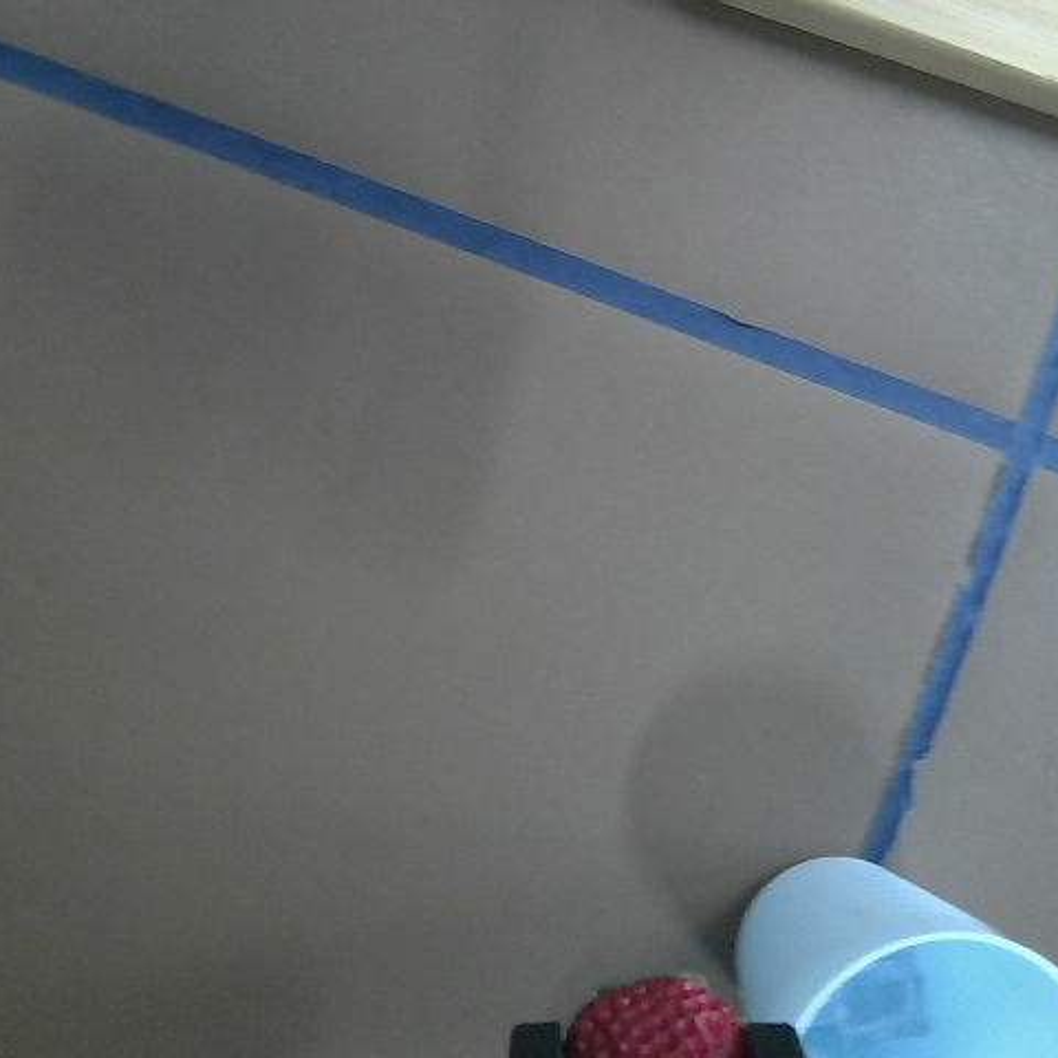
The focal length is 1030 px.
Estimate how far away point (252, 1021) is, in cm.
29.6
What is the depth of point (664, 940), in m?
0.306
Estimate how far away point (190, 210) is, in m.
0.289
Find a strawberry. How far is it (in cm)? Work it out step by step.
Position in the image: (657, 1015)
Endpoints: (576, 1017), (737, 1017)
Apparent size = 737 - 576 = 161 px
Physical size: about 2.4 cm
Depth = focal length * physical size / apparent size = 1030 * 2.4 / 161 = 15.4 cm
